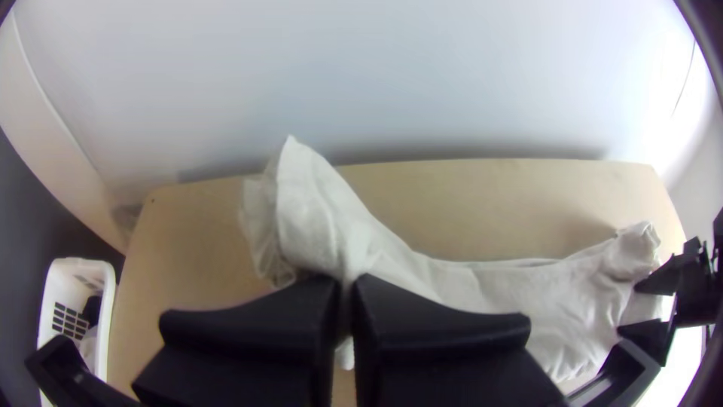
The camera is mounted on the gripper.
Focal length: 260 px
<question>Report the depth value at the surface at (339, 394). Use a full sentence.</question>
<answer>From the viewpoint of this photo, the surface at (339, 394) is 19.4 centimeters away.</answer>
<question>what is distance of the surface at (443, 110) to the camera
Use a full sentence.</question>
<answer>Along the camera's viewing axis, the surface at (443, 110) is 39.4 centimeters out.</answer>
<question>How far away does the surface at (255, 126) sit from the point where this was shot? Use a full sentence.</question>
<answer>The range from the camera to the surface at (255, 126) is 41.8 centimeters.</answer>
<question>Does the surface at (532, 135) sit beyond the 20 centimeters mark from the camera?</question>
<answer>Yes</answer>
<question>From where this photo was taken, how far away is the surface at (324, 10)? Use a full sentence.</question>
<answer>From the lens, the surface at (324, 10) is about 26.3 centimeters away.</answer>
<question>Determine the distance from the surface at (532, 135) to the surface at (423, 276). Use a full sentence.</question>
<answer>The actual distance between the surface at (532, 135) and the surface at (423, 276) is close to 41.9 centimeters.</answer>
